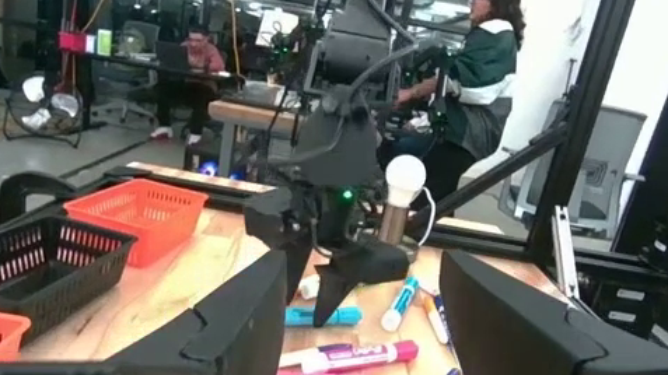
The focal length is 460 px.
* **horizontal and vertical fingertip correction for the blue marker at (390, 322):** Right 5.8 cm / down 24.4 cm
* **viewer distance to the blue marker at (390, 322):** 49.4 cm
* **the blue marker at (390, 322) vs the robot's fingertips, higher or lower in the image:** Lower
